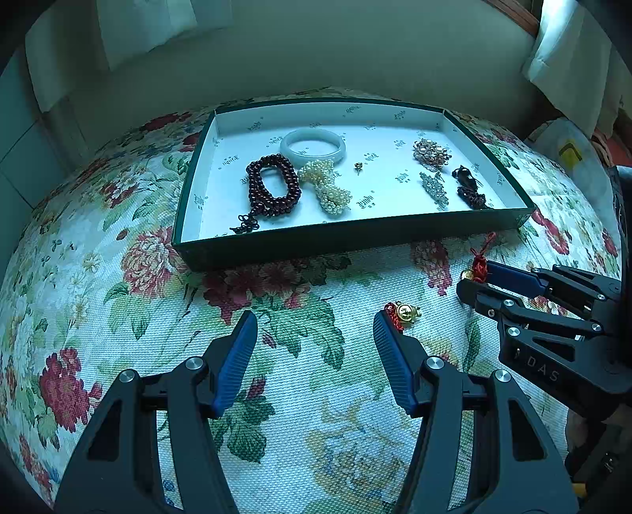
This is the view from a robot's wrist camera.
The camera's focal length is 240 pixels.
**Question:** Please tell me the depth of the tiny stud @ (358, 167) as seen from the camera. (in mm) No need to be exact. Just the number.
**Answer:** 229

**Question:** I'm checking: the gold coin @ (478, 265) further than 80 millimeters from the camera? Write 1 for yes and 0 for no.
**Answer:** 1

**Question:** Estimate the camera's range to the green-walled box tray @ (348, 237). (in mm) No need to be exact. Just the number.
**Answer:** 159

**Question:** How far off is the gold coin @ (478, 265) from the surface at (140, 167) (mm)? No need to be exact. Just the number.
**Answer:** 379

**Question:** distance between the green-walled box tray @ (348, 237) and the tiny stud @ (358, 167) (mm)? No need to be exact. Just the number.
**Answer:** 104

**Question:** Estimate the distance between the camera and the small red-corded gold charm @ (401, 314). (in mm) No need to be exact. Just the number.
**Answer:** 146

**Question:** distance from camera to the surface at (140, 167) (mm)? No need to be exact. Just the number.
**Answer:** 238

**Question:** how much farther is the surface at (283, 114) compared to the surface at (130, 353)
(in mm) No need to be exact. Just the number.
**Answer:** 145

